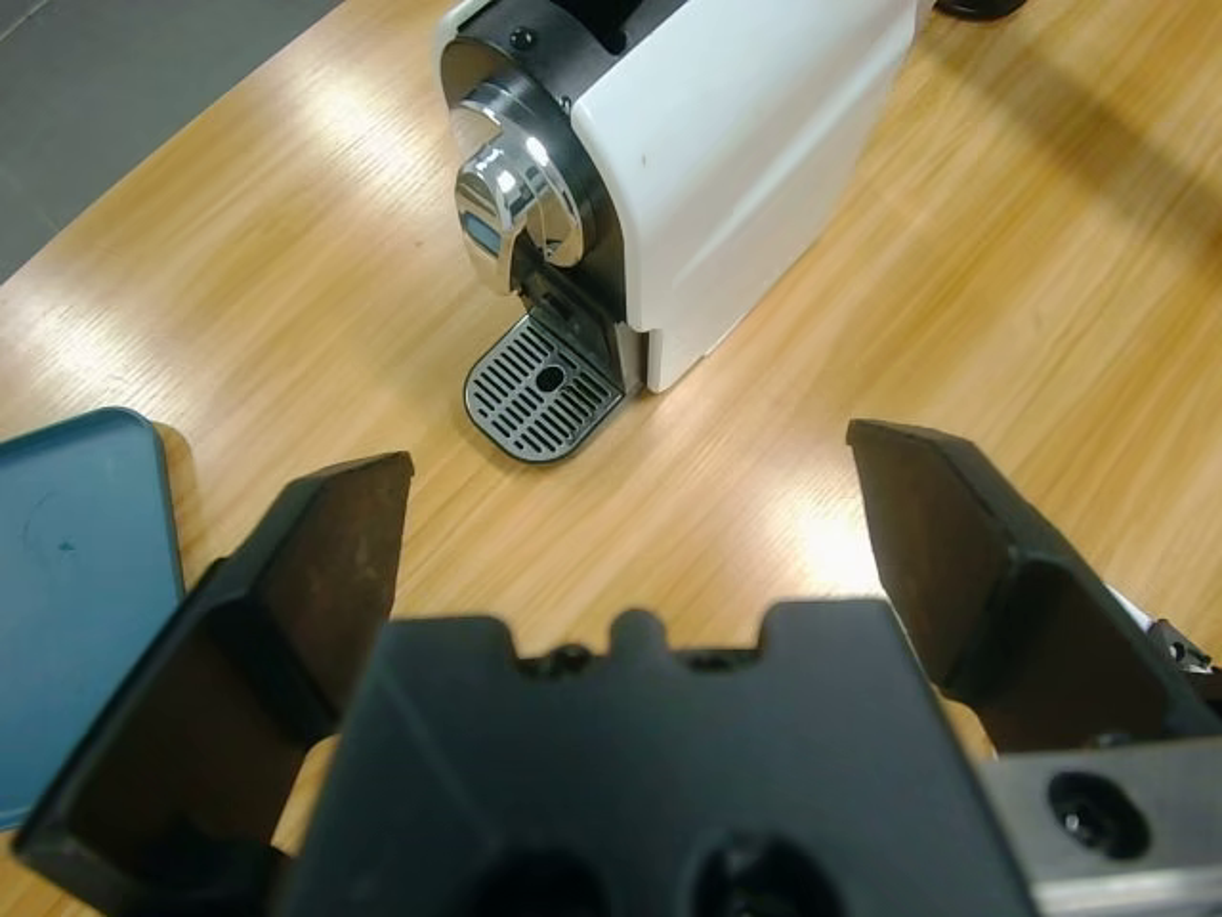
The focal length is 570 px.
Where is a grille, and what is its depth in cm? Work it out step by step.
Location: (537, 396)
Opposite edges: (485, 353), (583, 438)
Size in the image = √((583 − 485)² + (438 − 353)²) = 130 px
Physical size ≈ 8.3 cm
Distance = focal length × physical size / size in the image = 570 × 8.3 / 130 = 36.4 cm
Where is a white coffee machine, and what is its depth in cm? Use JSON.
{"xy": [663, 148], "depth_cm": 19.3}
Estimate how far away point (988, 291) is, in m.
0.388
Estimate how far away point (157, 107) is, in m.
1.353
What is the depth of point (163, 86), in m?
1.368
